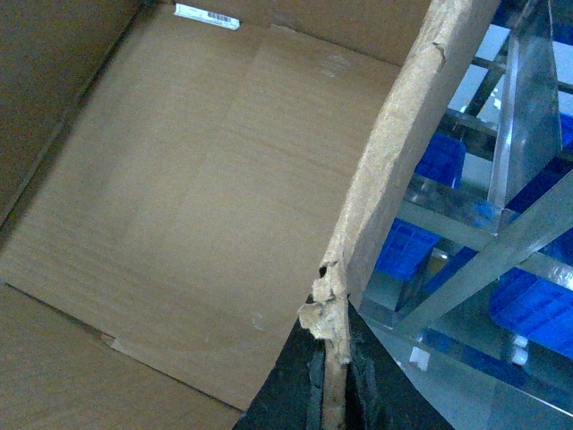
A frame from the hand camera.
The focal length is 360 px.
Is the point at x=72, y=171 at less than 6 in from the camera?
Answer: no
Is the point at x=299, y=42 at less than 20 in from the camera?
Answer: yes
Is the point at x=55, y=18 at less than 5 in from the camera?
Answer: no
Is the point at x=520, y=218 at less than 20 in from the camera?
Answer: yes
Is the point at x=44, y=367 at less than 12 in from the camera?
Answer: yes
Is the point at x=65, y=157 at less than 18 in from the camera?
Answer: yes
